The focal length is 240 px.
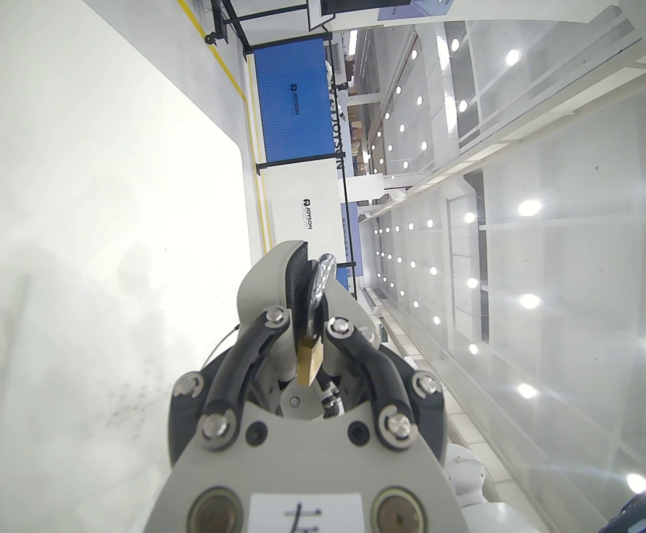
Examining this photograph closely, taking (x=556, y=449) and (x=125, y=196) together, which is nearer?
(x=125, y=196)

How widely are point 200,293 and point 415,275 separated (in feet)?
25.689

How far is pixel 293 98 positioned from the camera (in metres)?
3.110

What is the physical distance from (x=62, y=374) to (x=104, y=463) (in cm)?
11.2

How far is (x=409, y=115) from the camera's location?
21.492ft

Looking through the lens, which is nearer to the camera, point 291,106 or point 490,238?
point 291,106

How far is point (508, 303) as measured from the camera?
4.776m

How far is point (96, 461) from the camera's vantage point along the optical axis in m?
0.221

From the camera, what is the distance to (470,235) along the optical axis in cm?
550.2

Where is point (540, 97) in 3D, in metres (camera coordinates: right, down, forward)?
(3.606, -2.695, 3.482)

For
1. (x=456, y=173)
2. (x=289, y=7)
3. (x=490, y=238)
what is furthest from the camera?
(x=456, y=173)

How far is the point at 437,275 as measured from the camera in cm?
663.1

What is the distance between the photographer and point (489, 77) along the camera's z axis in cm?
430.7

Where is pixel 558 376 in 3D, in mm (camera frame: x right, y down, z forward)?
(4366, 1966, 3959)

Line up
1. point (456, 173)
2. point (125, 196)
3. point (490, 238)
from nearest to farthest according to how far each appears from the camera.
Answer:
point (125, 196), point (490, 238), point (456, 173)

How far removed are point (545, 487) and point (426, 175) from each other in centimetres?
728.7

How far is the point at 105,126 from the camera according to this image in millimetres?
259

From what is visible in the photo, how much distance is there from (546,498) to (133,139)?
7.626m

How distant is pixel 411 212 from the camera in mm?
7370

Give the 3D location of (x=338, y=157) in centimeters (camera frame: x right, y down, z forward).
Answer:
(31.6, -142.1, 312.9)

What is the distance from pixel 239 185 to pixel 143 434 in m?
0.585

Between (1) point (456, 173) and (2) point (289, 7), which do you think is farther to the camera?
(1) point (456, 173)

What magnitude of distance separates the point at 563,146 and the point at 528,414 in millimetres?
4990
